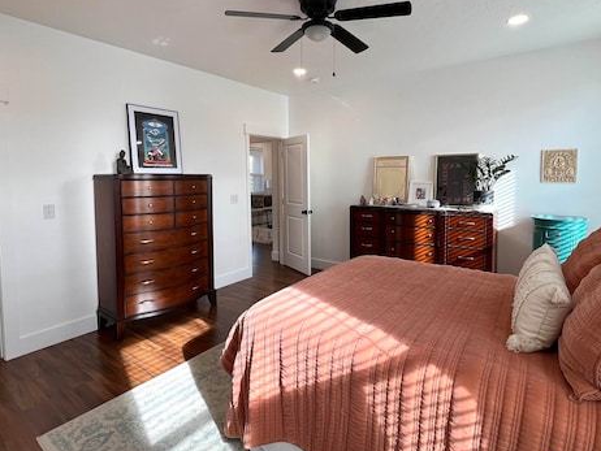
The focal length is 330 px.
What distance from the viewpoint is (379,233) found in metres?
4.13

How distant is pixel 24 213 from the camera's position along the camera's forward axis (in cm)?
282

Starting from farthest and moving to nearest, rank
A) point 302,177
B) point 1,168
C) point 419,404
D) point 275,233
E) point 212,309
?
point 275,233 → point 302,177 → point 212,309 → point 1,168 → point 419,404

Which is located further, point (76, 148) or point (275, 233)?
point (275, 233)

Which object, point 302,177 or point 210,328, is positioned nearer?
point 210,328

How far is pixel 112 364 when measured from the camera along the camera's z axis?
272 centimetres

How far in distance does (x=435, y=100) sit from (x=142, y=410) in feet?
13.7

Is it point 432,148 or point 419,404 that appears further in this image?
point 432,148

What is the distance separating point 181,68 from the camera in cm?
369

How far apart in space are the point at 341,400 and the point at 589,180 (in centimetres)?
350

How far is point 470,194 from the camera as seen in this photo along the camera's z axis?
3.83 meters

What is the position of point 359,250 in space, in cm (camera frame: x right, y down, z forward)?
(78, 29, 433)

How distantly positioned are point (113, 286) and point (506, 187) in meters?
4.13

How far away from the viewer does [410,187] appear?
14.0 ft

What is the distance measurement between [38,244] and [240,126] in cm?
256

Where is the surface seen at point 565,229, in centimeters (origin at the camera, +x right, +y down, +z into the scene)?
(253, 2, 310)

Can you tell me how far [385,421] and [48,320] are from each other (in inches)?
119

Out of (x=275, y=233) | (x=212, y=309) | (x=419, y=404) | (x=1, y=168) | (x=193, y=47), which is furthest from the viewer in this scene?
(x=275, y=233)

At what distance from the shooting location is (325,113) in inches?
192

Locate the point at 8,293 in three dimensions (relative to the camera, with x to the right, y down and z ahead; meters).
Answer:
(-2.31, 0.51, 2.78)

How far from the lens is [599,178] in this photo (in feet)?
10.5

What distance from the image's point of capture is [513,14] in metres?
2.49

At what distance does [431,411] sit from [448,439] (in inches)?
3.6
